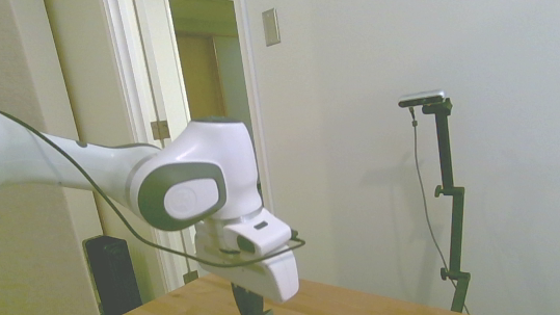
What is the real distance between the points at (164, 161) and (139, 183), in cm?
3.9
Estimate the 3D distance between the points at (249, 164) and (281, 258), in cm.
13.3
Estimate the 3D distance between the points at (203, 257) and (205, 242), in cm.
3.4
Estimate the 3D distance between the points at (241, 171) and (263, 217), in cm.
8.2
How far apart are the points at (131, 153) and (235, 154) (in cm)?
14.9
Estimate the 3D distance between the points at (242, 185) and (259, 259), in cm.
10.2
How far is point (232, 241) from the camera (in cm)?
56.3
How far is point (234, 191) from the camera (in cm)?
54.2
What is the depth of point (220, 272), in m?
0.654
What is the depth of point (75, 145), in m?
0.515
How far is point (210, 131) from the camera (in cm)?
51.2
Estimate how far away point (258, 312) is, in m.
0.656
